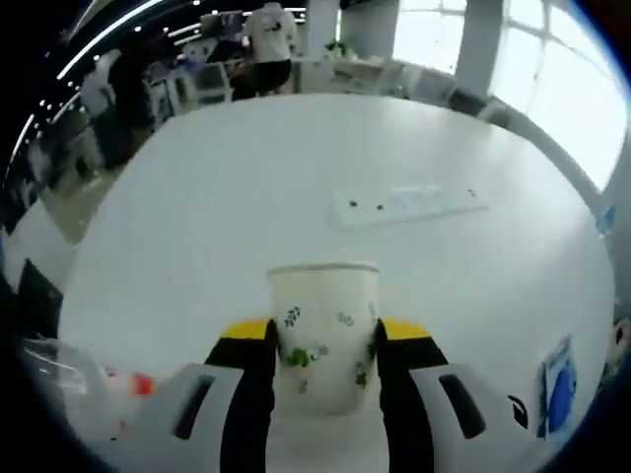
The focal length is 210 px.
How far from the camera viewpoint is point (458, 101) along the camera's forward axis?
5.460 feet

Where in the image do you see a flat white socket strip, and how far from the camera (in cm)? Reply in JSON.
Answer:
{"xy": [409, 205], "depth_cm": 26.1}

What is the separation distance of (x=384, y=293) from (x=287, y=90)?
2832 millimetres

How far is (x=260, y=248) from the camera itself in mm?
204

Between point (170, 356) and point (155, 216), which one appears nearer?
point (170, 356)

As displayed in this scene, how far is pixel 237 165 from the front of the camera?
301 mm

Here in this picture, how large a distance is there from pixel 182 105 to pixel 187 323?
3466 millimetres

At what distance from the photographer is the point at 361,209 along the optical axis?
0.249 m

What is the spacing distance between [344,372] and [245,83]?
2.401m

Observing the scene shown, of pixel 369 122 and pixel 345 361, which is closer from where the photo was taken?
pixel 345 361

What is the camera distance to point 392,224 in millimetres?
237

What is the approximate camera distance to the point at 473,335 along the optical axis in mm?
149

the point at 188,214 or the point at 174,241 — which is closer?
the point at 174,241

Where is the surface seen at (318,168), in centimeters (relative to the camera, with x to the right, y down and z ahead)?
(-0.8, -9.2, 29.9)

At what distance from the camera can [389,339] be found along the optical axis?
0.261 feet

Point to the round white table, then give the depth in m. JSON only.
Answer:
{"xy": [296, 177], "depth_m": 0.282}

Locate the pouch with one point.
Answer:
(557,389)

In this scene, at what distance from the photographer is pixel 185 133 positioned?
40.6cm

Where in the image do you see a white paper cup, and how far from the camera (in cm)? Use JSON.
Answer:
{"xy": [322, 334], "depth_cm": 8.2}

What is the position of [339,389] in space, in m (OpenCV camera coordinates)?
(0.007, 0.072, 0.075)

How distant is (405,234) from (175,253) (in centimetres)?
26.4
